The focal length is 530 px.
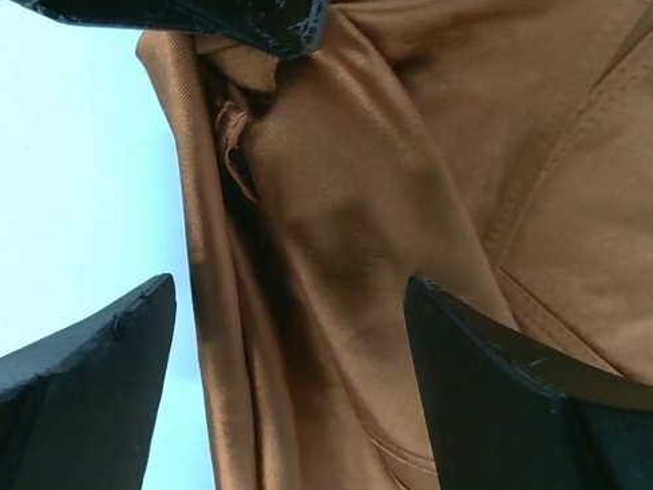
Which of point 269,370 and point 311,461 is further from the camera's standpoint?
point 311,461

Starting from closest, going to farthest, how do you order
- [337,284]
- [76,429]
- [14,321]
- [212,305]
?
[76,429], [212,305], [337,284], [14,321]

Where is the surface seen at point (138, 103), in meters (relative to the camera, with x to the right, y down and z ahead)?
(-0.062, -0.047, 0.168)

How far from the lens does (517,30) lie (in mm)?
165

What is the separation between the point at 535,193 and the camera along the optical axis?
179mm

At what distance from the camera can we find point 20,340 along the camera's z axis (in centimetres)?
19.0

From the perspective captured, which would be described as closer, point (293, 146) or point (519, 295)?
point (293, 146)

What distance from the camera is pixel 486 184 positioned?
175 mm

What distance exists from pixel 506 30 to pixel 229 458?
0.153 meters

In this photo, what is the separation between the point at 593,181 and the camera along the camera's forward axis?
179mm

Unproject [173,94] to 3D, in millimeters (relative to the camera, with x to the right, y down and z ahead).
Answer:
(-40, -40, 135)

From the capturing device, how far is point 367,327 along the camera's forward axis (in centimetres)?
16.9

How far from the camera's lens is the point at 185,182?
0.460 feet

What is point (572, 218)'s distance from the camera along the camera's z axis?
0.183 m

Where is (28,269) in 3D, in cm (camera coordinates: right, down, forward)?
(-10.7, 0.9, 18.3)

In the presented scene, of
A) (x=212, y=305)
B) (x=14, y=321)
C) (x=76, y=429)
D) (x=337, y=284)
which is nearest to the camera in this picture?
(x=76, y=429)

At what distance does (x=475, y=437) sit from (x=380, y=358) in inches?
2.97

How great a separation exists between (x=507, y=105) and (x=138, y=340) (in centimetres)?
13.1

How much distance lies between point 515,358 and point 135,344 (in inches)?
2.95

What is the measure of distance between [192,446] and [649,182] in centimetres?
19.0

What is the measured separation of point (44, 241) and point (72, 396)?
11.9cm

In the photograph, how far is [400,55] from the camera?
16.0 cm
